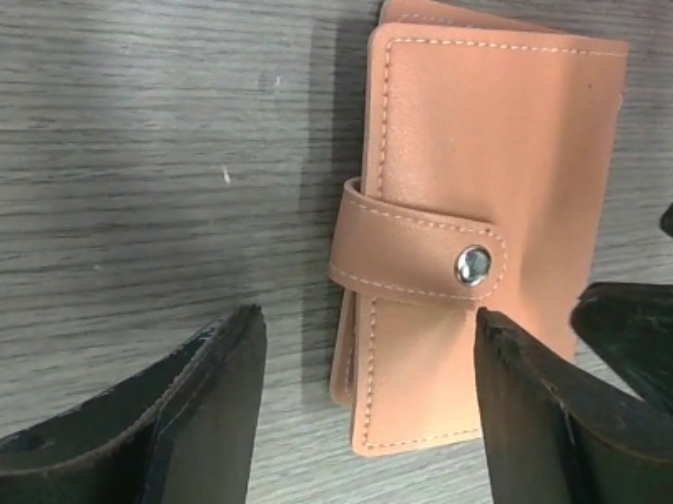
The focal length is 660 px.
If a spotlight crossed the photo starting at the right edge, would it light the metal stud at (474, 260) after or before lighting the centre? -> before
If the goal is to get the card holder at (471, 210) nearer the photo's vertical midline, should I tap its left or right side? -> right
